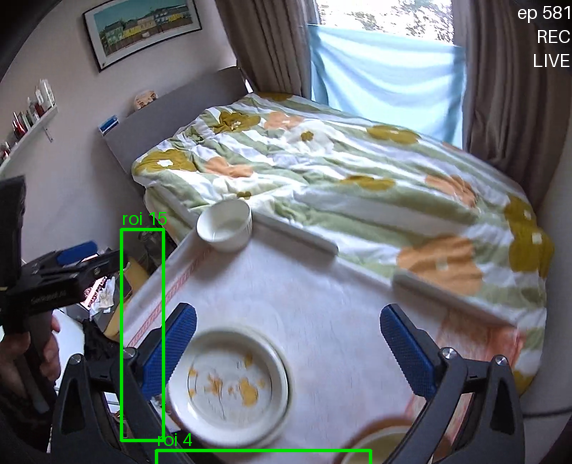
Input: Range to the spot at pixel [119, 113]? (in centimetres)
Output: about 81.0 cm
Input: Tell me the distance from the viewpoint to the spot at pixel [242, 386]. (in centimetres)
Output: about 24.4 cm
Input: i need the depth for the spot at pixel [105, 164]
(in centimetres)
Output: about 85.1 cm
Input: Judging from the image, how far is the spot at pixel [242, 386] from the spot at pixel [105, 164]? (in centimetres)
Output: about 129.0 cm
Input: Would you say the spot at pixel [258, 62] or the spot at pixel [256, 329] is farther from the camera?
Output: the spot at pixel [258, 62]
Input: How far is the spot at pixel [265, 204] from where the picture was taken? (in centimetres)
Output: about 72.4 cm
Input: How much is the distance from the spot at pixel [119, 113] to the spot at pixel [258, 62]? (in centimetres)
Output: about 100.4 cm
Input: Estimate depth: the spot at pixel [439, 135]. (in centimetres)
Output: about 102.0 cm
